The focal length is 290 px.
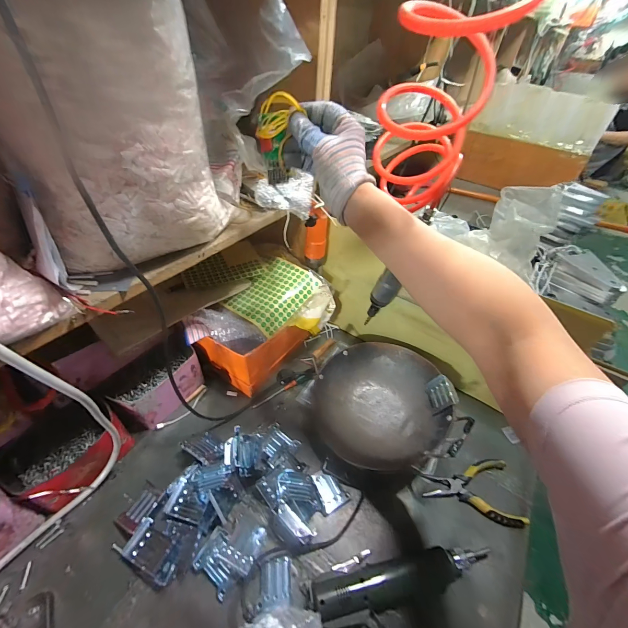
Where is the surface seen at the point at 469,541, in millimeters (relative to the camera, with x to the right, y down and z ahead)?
(232, 337, 434)

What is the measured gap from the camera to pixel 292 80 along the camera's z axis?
16.46 inches

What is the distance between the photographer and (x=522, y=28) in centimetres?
149.2

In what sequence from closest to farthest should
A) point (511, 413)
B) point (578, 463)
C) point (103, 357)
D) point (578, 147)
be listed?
1. point (578, 463)
2. point (511, 413)
3. point (103, 357)
4. point (578, 147)

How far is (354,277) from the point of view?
60.7cm

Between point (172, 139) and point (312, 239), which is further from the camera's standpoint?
point (312, 239)

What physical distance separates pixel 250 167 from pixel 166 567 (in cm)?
57.3

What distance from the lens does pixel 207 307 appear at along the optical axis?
1.658ft

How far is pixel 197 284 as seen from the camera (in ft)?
1.722

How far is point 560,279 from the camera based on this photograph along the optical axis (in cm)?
54.5

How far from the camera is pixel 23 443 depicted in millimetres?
421

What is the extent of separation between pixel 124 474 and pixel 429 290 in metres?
0.526

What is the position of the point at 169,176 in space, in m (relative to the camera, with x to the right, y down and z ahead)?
(-0.139, -0.133, 0.281)

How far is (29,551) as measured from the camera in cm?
39.1

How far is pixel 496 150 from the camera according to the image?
1.391 m

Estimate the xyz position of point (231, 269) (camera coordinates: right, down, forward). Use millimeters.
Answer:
(-163, -87, 574)

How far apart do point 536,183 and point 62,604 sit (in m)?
1.857

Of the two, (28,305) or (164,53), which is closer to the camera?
(164,53)

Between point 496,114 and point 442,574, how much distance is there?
165.5cm

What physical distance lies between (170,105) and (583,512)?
42.2 cm

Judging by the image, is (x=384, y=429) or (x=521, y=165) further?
(x=521, y=165)

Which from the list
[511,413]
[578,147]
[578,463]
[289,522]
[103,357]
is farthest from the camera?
[578,147]

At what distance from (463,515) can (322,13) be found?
73.7 centimetres
